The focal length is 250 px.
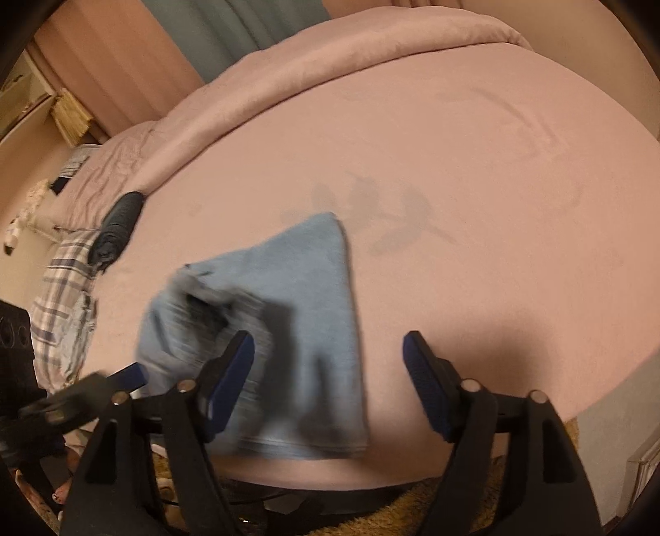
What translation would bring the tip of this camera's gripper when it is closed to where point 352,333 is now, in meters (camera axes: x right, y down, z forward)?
(0.013, 0.007, 0.038)

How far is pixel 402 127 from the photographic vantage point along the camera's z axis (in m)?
0.267

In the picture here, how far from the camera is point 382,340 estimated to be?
0.159 meters

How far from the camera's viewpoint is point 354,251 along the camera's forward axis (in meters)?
0.204

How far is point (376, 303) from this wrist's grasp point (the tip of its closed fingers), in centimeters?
5.6

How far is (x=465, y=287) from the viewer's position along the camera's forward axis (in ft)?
0.497

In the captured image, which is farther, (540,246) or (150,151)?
(150,151)

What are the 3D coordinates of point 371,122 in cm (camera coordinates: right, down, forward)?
(5.4, -19.8, 29.9)

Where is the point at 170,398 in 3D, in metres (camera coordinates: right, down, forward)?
(-0.054, 0.043, 0.064)

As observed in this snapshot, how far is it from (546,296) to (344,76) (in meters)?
0.576

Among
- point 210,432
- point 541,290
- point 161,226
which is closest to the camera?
point 210,432

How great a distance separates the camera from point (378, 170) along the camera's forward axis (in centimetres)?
24.3

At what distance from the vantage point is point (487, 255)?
0.154 meters

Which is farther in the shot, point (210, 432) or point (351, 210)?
point (351, 210)

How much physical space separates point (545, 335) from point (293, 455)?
0.599 feet

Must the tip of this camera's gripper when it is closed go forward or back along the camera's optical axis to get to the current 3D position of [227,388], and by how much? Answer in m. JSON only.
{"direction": "back", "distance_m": 0.050}

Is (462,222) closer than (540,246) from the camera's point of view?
No

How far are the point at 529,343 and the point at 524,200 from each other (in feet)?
0.376

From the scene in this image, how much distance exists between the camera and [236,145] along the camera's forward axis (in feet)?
1.542

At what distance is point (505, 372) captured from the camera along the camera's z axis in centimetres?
11.4

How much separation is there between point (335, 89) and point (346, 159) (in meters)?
0.282

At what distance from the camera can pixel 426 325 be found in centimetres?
15.1

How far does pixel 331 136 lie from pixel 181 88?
136.4 centimetres

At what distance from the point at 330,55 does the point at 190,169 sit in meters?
0.443

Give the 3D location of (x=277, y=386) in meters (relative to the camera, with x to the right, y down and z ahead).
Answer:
(-0.040, 0.086, 0.168)

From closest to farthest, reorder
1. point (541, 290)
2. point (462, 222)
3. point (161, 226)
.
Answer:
point (541, 290), point (462, 222), point (161, 226)

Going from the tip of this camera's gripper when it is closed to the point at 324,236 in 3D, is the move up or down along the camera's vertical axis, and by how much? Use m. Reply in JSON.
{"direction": "up", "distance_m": 0.064}
